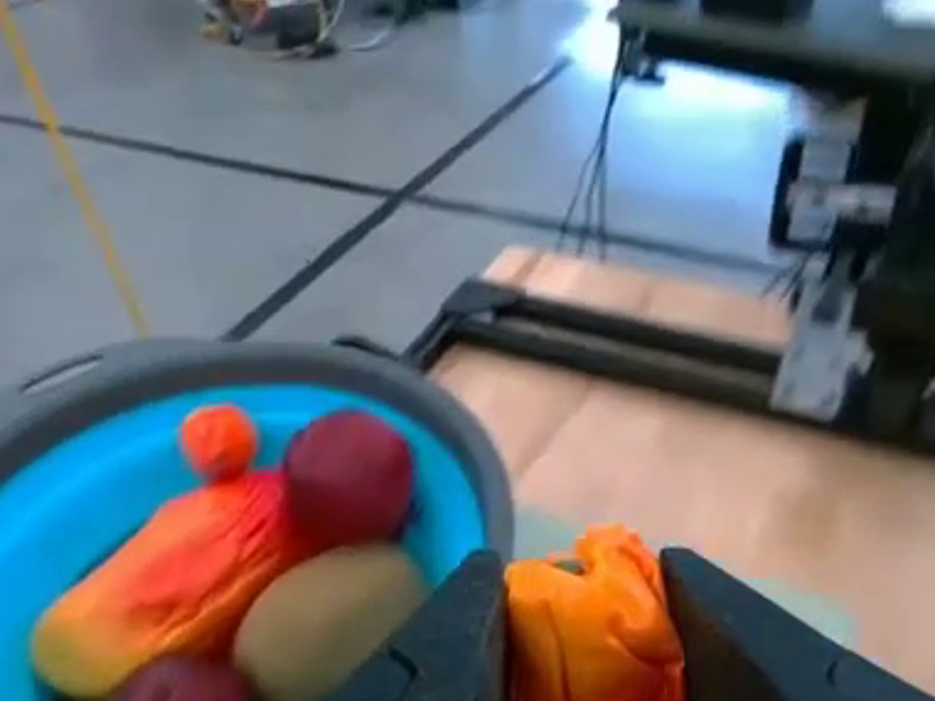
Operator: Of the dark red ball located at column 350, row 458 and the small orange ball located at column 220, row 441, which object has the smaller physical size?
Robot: The small orange ball.
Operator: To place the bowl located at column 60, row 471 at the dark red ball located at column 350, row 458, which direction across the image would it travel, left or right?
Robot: Right.
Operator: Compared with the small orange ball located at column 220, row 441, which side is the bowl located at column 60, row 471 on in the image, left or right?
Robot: Left.
